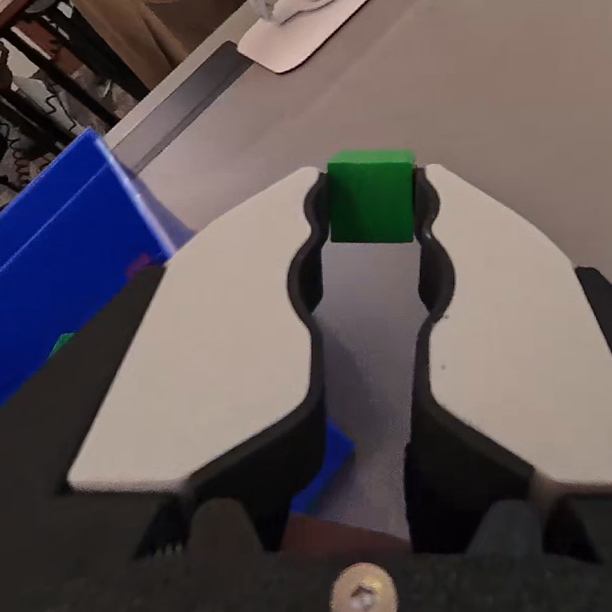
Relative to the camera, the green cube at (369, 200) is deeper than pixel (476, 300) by 4.7 cm.
